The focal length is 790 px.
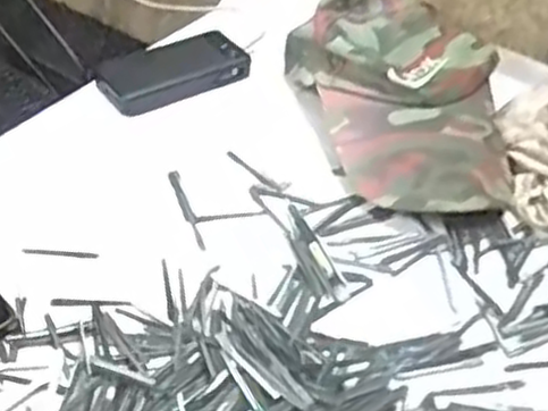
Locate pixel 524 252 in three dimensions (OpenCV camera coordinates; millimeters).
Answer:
(200, 43, 740)

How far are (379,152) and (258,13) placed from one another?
1.056 feet

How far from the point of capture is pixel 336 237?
724 mm

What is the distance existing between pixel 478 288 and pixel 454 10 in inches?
16.51

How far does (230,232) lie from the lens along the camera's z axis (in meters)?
0.716

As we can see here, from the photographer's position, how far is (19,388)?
0.549 meters

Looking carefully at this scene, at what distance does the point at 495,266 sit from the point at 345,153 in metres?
0.161

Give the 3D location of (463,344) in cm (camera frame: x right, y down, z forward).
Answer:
(13.6, 10.7, 64.7)

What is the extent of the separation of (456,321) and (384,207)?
0.129 meters

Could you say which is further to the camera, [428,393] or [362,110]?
[362,110]

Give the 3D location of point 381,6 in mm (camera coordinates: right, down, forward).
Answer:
(101, -204, 898)

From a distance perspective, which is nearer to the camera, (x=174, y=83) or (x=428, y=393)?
(x=428, y=393)

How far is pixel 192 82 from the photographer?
0.869 meters

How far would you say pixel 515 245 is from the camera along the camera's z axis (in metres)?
0.744

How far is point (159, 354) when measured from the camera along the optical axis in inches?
23.30

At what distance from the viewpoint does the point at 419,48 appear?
0.856 meters

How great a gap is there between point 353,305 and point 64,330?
23.3cm

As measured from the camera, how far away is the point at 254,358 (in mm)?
597

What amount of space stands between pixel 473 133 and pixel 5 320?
1.502ft

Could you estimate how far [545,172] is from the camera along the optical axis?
802mm
